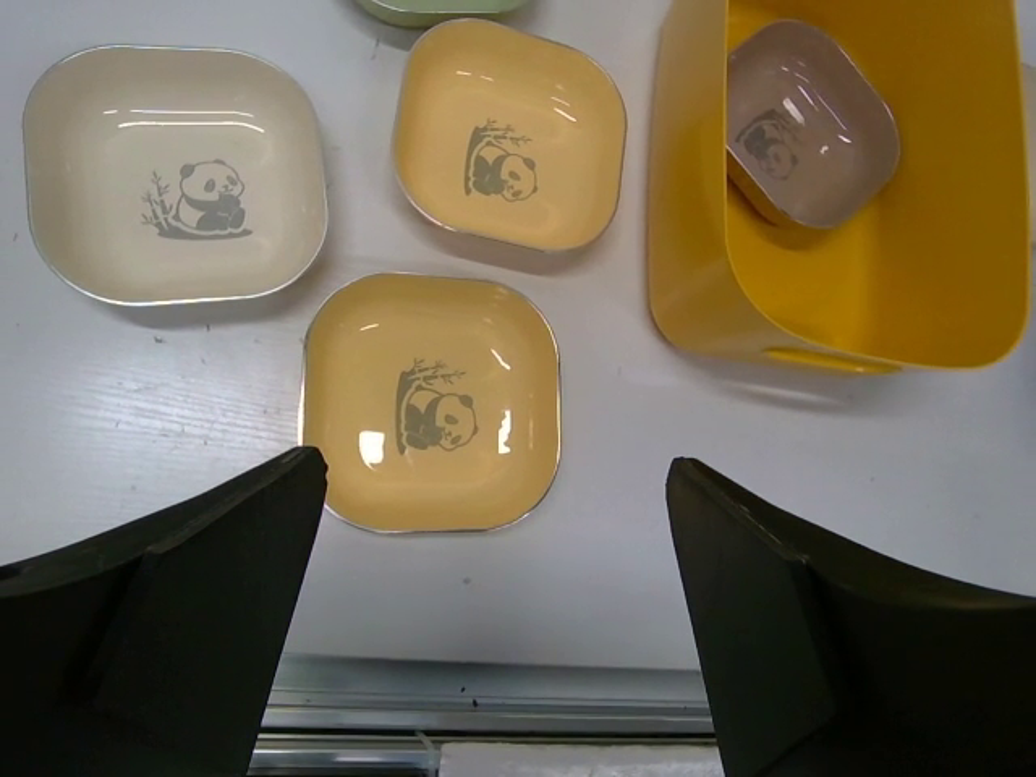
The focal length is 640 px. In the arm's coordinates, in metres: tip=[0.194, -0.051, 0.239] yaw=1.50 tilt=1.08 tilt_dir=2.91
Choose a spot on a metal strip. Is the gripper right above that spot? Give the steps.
Metal strip: pixel (486, 713)
Spot straight below the gripper: (397, 491)
Error right in the image ≈ 0.060 m
Error up in the image ≈ -0.131 m
Image right, in the arm's axes = (cos(yaw), sin(yaw)) = (cos(1.50), sin(1.50)) = (0.071, 0.997)
Image up, in the arm's axes = (-sin(yaw), cos(yaw)) = (-0.997, 0.071)
Move = error right × image right + error up × image up = 0.060 × (0.071, 0.997) + (-0.131) × (-0.997, 0.071) = (0.135, 0.051) m
Goal = tip + move = (0.194, -0.051) + (0.135, 0.051) = (0.329, 0.000) m
Distance to move = √(0.135² + 0.051²) = 0.144 m
Lined up (within 0.02 m)? 0.144 ≥ 0.02, so no
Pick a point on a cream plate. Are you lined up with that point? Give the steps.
Cream plate: pixel (175, 174)
Spot straight below the gripper: (397, 491)
Error right in the image ≈ -0.133 m
Error up in the image ≈ 0.178 m
Image right, in the arm's axes = (cos(yaw), sin(yaw)) = (cos(1.50), sin(1.50)) = (0.071, 0.997)
Image up, in the arm's axes = (-sin(yaw), cos(yaw)) = (-0.997, 0.071)
Move = error right × image right + error up × image up = -0.133 × (0.071, 0.997) + 0.178 × (-0.997, 0.071) = (-0.187, -0.120) m
Goal = tip + move = (0.194, -0.051) + (-0.187, -0.120) = (0.007, -0.171) m
Distance to move = √((-0.187)² + (-0.120)²) = 0.222 m
Lined up (within 0.02 m)? 0.222 ≥ 0.02, so no
